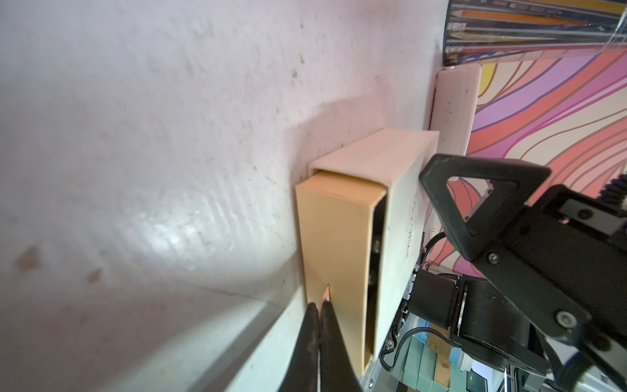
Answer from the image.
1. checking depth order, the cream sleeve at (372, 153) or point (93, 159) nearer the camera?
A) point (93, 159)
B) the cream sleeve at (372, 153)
A
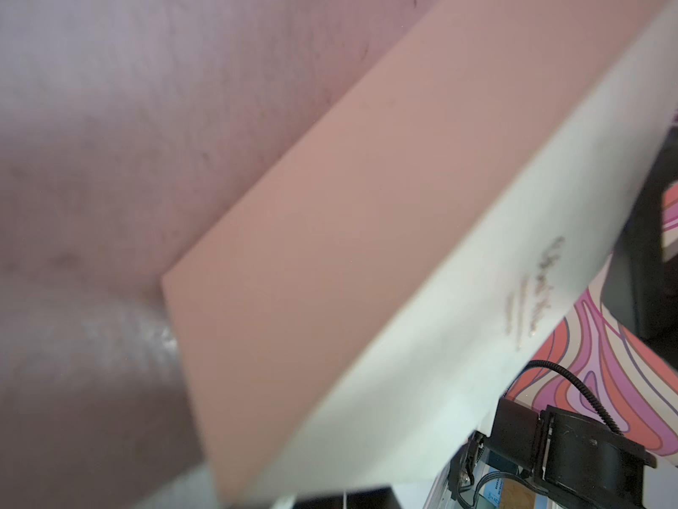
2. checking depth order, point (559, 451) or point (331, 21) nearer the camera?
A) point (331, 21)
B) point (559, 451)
A
